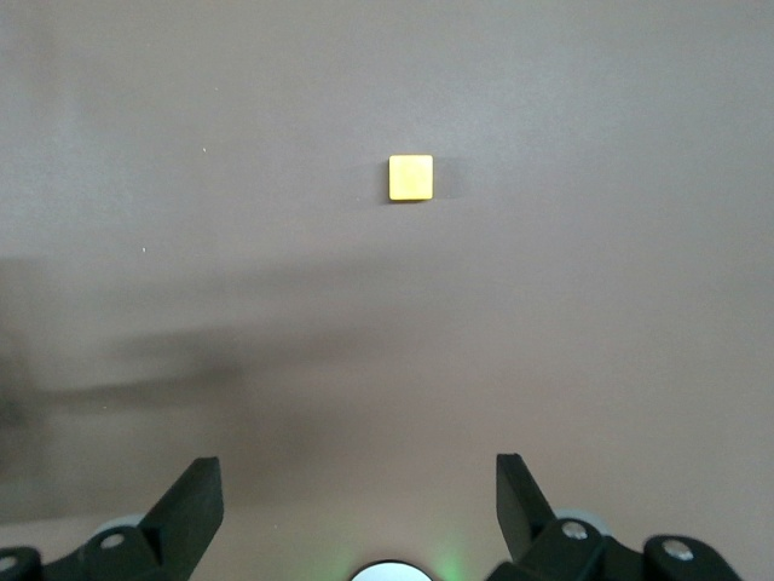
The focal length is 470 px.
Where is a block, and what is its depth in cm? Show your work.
Position in the image: (409, 170)
Edges: (411, 155), (411, 200)
Size in the image = 200 - 155 = 45 px
True size ~ 5.1 cm
Distance = focal length * true size / size in the image = 470 * 5.1 / 45 = 53.3 cm
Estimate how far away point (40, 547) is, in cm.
70.5
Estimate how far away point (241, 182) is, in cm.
58.8
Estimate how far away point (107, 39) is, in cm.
55.6
